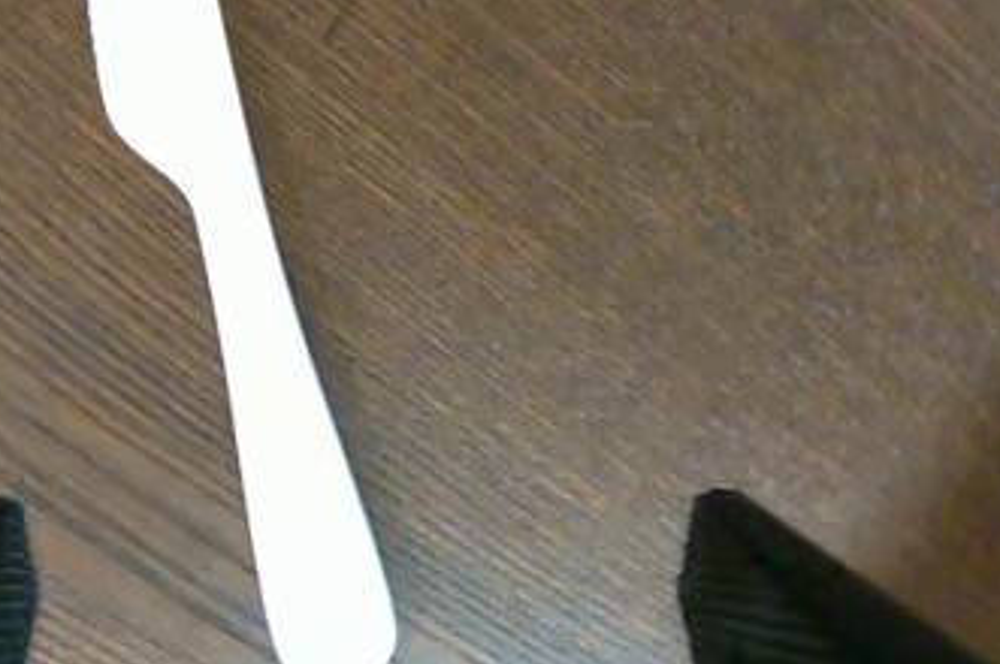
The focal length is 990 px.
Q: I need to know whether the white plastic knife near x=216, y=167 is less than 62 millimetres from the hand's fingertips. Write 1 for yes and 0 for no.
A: 0
